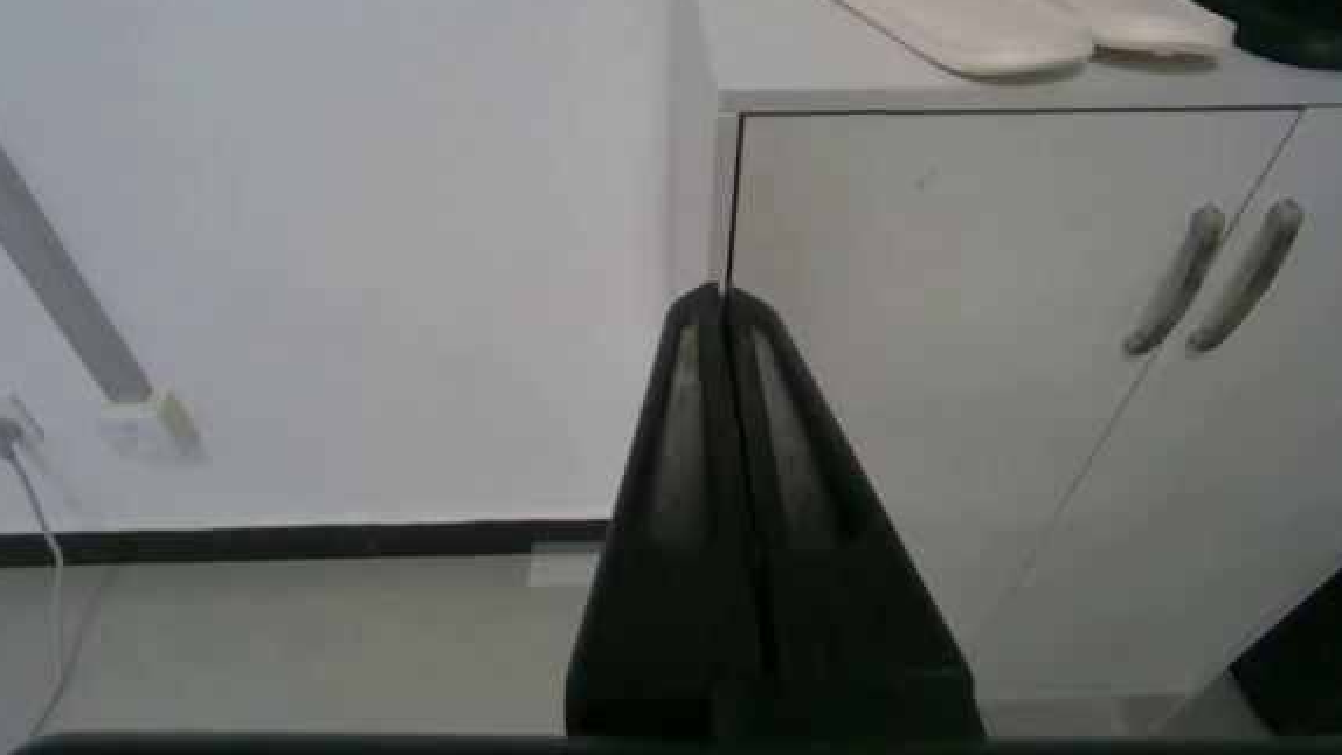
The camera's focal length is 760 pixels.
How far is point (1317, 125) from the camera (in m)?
0.288
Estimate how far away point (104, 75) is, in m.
0.482
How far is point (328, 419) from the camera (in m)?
0.685
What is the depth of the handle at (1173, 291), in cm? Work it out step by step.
True span ~ 7.2 cm
Opposite edges: (1140, 354), (1218, 210)
Span in the image = sqrt((1218 - 1140)**2 + (354 - 210)**2) = 164 px
Distance = focal length * true span / span in the image = 760 * 7.2 / 164 = 33.4 cm
